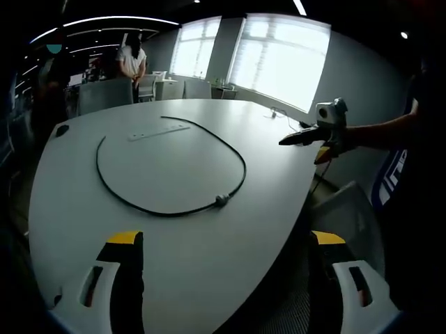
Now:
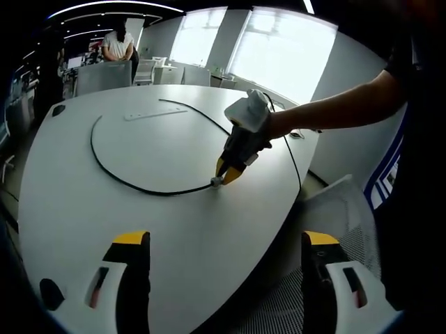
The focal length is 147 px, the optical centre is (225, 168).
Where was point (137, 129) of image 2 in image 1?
[141, 149]
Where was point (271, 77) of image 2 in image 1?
[271, 84]
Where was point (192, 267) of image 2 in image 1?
[201, 283]
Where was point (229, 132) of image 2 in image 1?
[232, 146]
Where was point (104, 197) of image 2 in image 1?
[114, 219]
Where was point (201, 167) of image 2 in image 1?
[206, 185]
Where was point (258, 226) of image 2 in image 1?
[264, 240]
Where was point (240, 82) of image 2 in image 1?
[240, 91]
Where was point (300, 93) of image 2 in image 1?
[301, 98]
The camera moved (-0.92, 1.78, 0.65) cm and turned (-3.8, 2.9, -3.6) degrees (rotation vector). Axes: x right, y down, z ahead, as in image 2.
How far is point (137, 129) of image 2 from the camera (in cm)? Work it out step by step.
Match in image 1: (141, 149)
Lens distortion: too large to triangulate
Depth by eye: about 40.3 cm
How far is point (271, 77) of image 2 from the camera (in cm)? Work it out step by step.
Match in image 1: (271, 84)
Lens distortion: too large to triangulate
Depth by eye: about 211.6 cm
